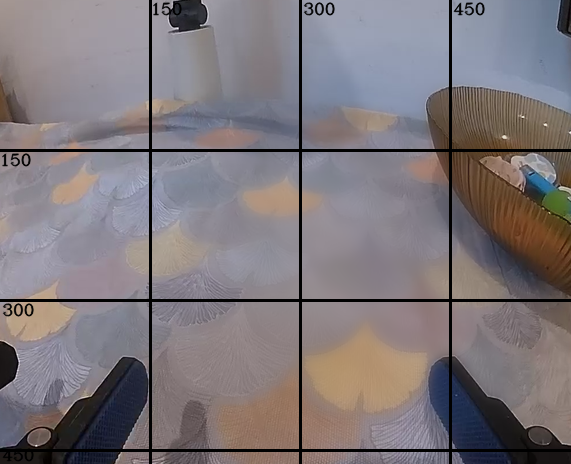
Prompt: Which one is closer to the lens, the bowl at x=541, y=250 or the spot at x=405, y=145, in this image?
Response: bowl at x=541, y=250

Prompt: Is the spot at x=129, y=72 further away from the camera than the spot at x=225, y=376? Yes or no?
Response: yes

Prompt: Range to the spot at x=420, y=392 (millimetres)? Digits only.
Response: 138

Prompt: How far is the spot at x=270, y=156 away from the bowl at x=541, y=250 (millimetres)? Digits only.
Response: 214

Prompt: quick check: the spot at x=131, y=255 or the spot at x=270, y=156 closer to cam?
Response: spot at x=131, y=255

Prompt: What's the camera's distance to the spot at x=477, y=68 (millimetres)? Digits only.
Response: 326

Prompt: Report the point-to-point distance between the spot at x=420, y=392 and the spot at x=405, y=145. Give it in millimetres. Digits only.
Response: 236

